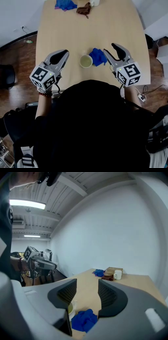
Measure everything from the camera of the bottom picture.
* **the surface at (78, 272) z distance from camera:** 1.33 m.
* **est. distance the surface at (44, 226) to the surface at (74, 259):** 2.84 m.
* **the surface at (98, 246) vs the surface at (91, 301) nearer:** The surface at (91, 301).
